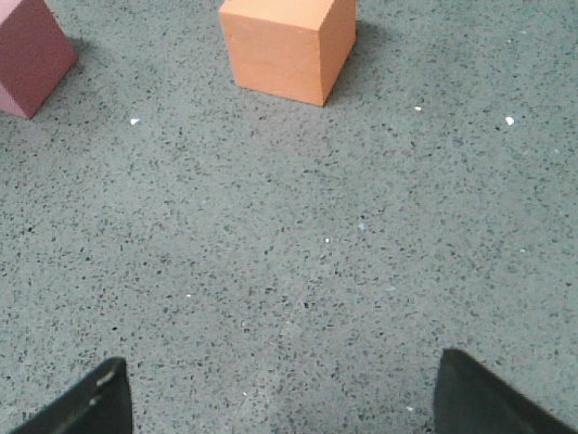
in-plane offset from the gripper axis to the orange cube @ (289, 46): left: 0.1 centimeters; up: 7.1 centimeters
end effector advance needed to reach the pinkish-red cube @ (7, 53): 25.0 centimeters
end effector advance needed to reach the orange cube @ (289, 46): 22.9 centimeters
